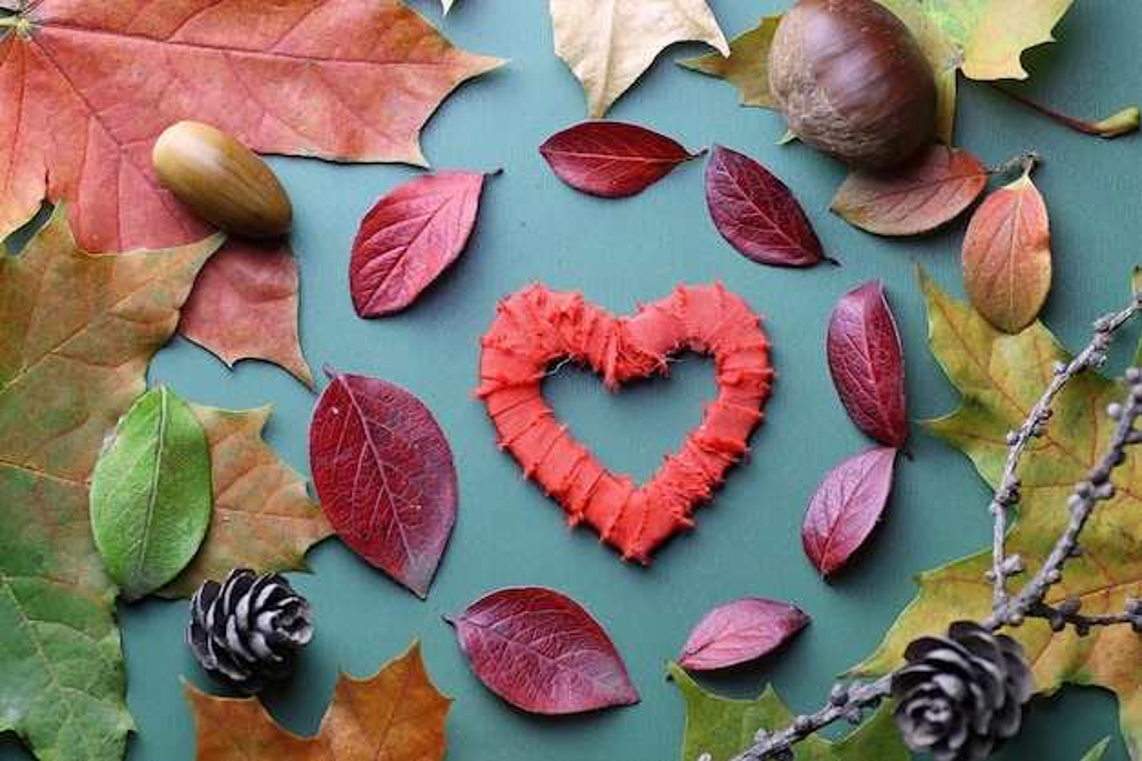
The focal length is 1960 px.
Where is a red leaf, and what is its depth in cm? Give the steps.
Position in the image: (384, 475)
Edge pixels: (347, 375), (425, 594)
Apparent size = √((425 − 347)² + (594 − 375)²) = 232 px
Real size ≈ 4.1 cm
Distance = focal length × real size ÷ apparent size = 1960 × 4.1 ÷ 232 = 34.6 cm
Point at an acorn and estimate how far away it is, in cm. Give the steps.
Position in the image: (221, 179)
Edge pixels: (159, 135), (289, 229)
Apparent size = √((289 − 159)² + (229 − 135)²) = 160 px
Real size ≈ 2.8 cm
Distance = focal length × real size ÷ apparent size = 1960 × 2.8 ÷ 160 = 34.3 cm
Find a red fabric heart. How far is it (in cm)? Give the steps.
Position in the image: (624, 360)
Edge pixels: (482, 385), (759, 415)
Apparent size = √((759 − 482)² + (415 − 385)²) = 279 px
Real size ≈ 5.0 cm
Distance = focal length × real size ÷ apparent size = 1960 × 5.0 ÷ 279 = 35.1 cm
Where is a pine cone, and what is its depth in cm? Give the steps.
Position in the image: (249, 628)
Edge pixels: (186, 643), (312, 612)
Apparent size = √((312 − 186)² + (643 − 612)²) = 130 px
Real size ≈ 2.2 cm
Distance = focal length × real size ÷ apparent size = 1960 × 2.2 ÷ 130 = 33.2 cm
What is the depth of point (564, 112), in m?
0.36
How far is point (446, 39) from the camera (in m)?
0.35
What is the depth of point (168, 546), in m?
0.34
